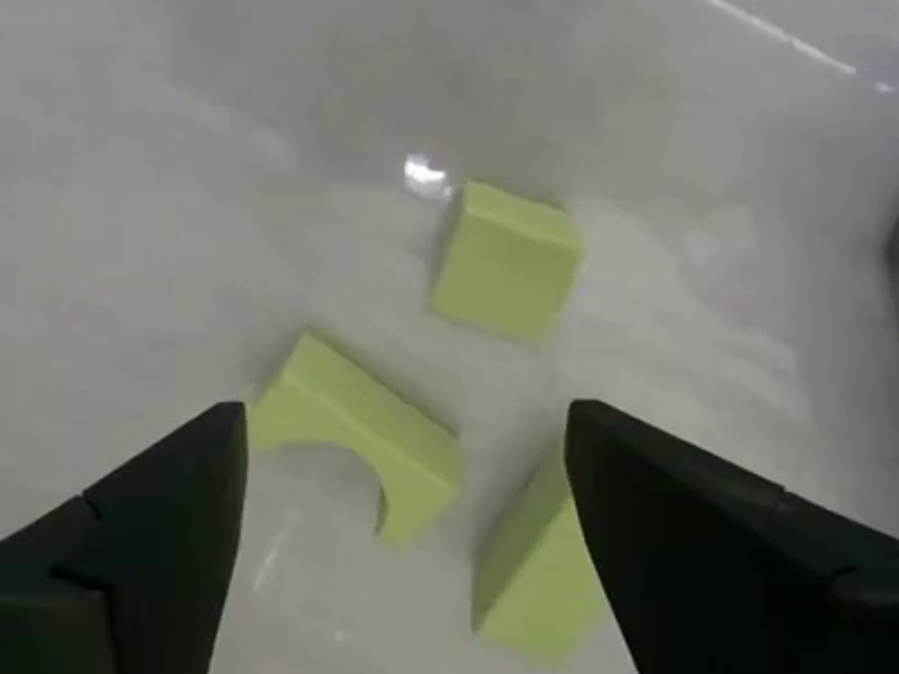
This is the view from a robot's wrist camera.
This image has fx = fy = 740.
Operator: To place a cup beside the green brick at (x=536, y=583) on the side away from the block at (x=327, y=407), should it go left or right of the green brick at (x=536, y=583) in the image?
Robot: right
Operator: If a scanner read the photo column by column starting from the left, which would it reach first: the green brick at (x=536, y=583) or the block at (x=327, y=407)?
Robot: the block
